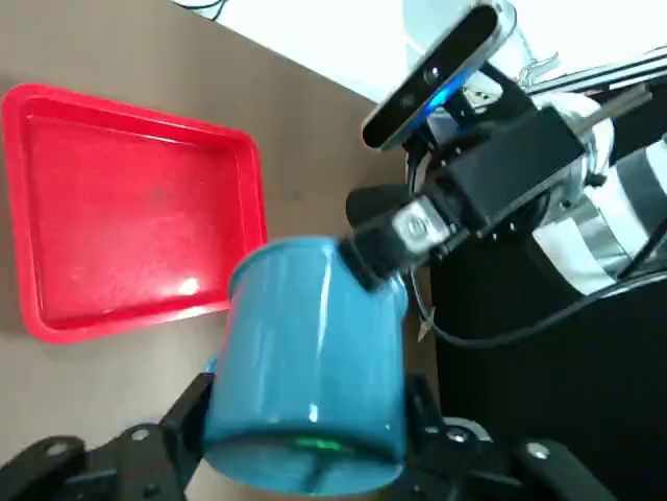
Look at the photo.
Is it more than 100 centimetres from the camera to pixel (216, 146)? Return JSON.
Answer:
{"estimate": false}
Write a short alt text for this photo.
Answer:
A robot gripper holds a blue cup near a red tray, with another robot arm at the right.
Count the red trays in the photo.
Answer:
One
What is the direct line distance between the cup at (313, 354) and pixel (216, 146) (centimeters)? Return JSON.
Answer:
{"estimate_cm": 54.4}
From the camera's point of view, is pixel (548, 358) more than 150 centimetres away? Return JSON.
Answer:
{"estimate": false}
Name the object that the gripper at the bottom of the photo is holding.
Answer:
A blue cup
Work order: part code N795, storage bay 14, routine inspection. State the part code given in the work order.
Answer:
The part code is N795.
